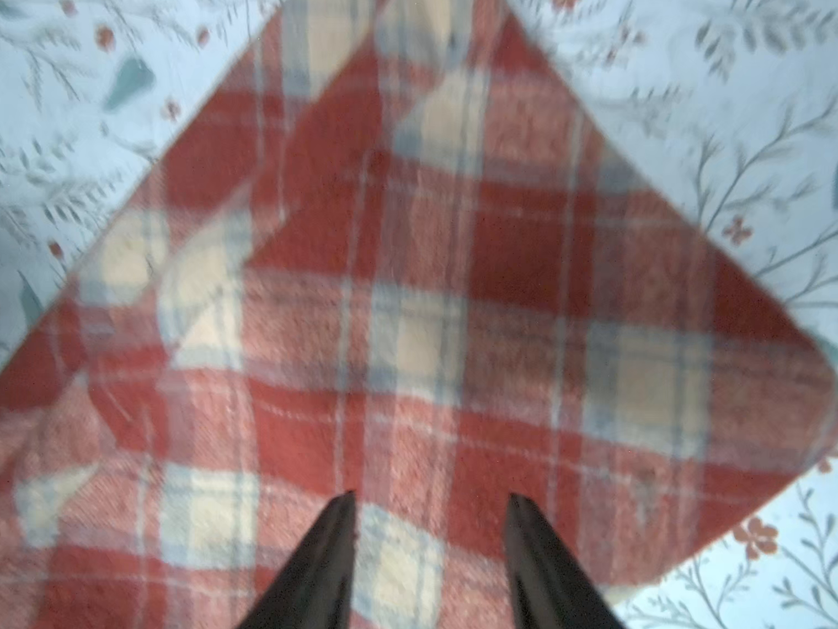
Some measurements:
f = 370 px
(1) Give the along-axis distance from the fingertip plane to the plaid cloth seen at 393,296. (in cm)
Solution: 9.3 cm
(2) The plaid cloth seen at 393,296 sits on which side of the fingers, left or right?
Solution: left
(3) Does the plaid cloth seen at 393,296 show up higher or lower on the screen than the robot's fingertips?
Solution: higher
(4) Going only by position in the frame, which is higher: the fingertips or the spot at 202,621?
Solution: the fingertips
